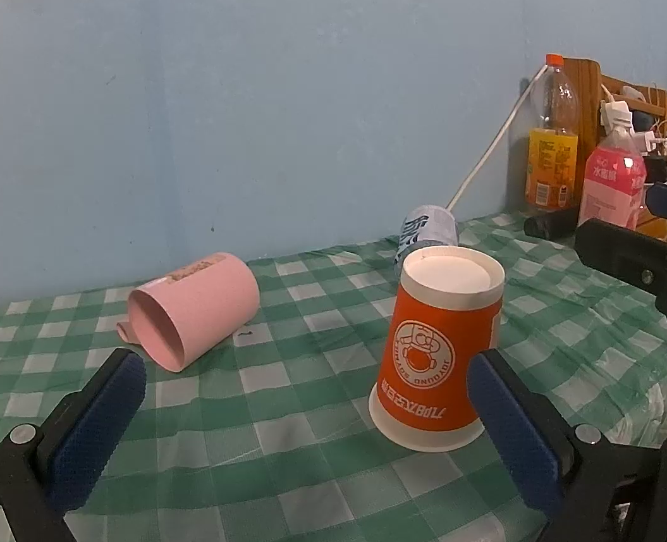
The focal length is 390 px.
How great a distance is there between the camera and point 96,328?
331 millimetres

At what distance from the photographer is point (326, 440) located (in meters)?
0.232

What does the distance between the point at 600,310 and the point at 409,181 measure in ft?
0.993

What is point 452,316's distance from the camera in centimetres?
18.9

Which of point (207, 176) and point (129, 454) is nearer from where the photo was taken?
point (129, 454)

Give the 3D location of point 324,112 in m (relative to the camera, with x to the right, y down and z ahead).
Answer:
(-0.009, -0.187, 0.432)

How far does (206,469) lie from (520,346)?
262 mm

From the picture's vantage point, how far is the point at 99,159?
13.98 inches

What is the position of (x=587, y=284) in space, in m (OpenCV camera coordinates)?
(0.287, 0.022, 0.371)

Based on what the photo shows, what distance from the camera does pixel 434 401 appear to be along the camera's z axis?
0.681 ft

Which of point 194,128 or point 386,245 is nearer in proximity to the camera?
point 194,128

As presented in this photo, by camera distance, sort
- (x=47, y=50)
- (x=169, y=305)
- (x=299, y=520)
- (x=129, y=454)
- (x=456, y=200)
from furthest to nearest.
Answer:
(x=456, y=200)
(x=47, y=50)
(x=169, y=305)
(x=129, y=454)
(x=299, y=520)

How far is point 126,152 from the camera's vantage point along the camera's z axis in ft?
1.197

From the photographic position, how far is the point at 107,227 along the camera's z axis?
15.32 inches

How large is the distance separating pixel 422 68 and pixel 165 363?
45.8cm

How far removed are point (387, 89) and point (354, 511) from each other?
17.76 inches

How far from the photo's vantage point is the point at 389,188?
1.671 ft

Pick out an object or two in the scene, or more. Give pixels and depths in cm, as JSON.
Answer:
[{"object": "pink cup", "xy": [196, 311], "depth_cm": 27.2}, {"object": "green checked cloth", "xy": [244, 475], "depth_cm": 20.4}, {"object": "orange cup", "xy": [437, 352], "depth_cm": 19.7}]
